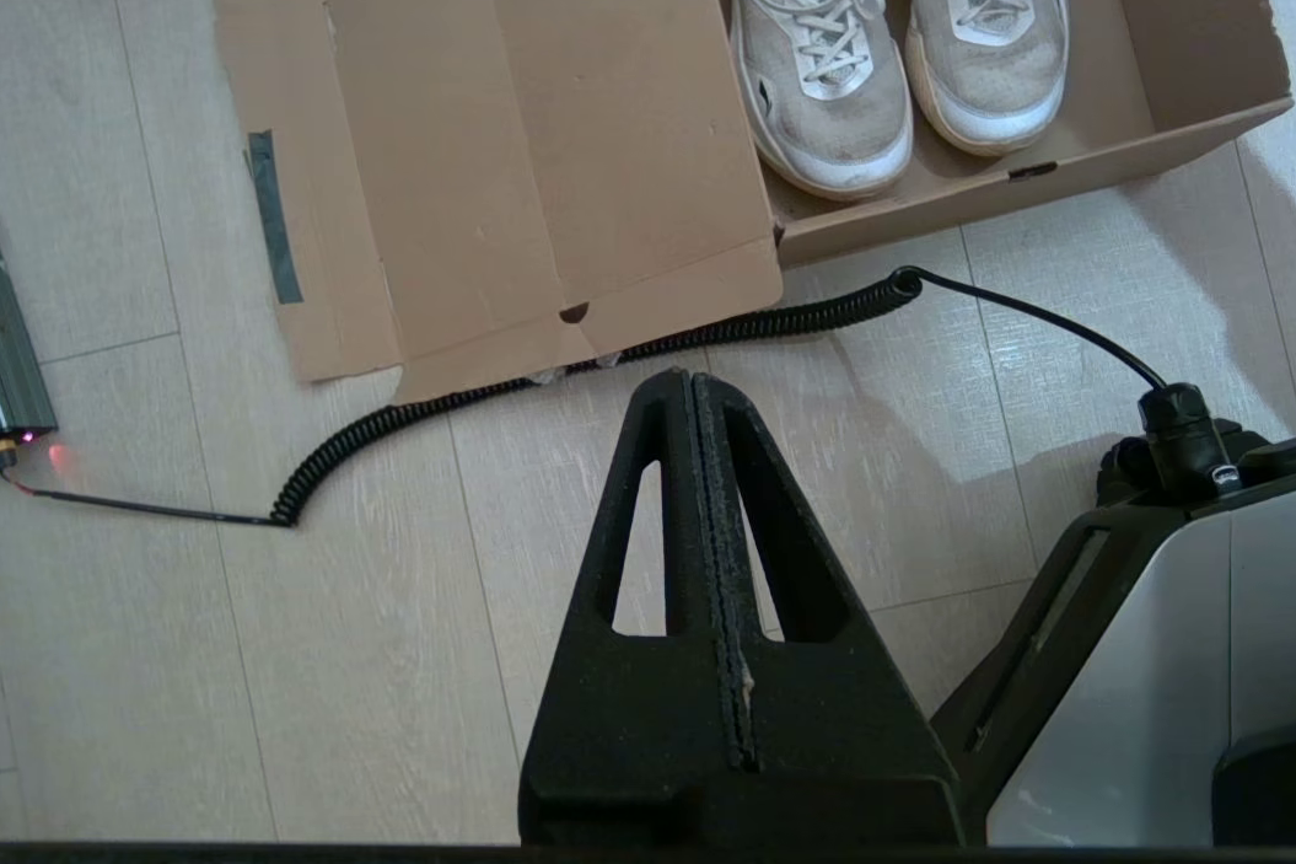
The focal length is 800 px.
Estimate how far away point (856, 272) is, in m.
0.62
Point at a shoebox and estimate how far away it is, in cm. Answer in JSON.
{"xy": [528, 214], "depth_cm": 60.0}
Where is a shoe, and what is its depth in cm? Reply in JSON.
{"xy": [988, 23], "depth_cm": 54.3}
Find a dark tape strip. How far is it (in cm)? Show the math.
Location: (261, 146)
Endpoints: (257, 133), (289, 302)
Span in pixels = √((289 − 257)² + (302 − 133)²) = 172 px
Physical span ≈ 14.6 cm
Distance from the camera = focal length × physical span / span in pixels = 800 × 14.6 / 172 = 67.9 cm
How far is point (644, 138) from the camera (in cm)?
54.7
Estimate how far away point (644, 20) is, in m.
0.54
